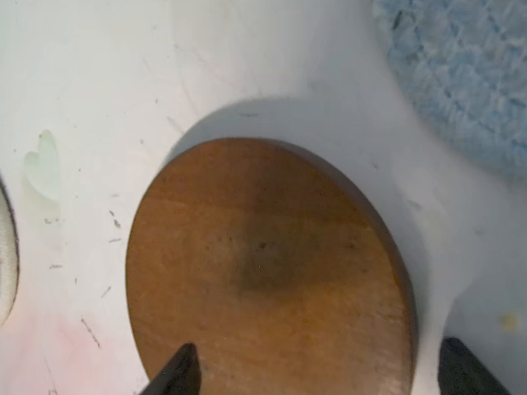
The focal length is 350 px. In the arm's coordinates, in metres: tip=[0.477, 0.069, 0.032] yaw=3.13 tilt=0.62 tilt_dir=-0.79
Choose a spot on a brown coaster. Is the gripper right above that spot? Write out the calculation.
Brown coaster: pixel (266, 254)
Where the gripper would land: (322, 345)
Error right in the image ≈ -0.018 m
Error up in the image ≈ 0.023 m
Image right, in the arm's axes = (cos(yaw), sin(yaw)) = (cos(3.13), sin(3.13)) = (-1.000, 0.012)
Image up, in the arm's axes = (-sin(yaw), cos(yaw)) = (-0.012, -1.000)
Move = error right × image right + error up × image up = -0.018 × (-1.000, 0.012) + 0.023 × (-0.012, -1.000) = (0.018, -0.023) m
Target = tip + move = (0.477, 0.069) + (0.018, -0.023) = (0.495, 0.046) m
Length of the move = √(0.018² + (-0.023)²) = 0.029 m
Lined up (within 0.02 m)? 0.029 ≥ 0.02, so no
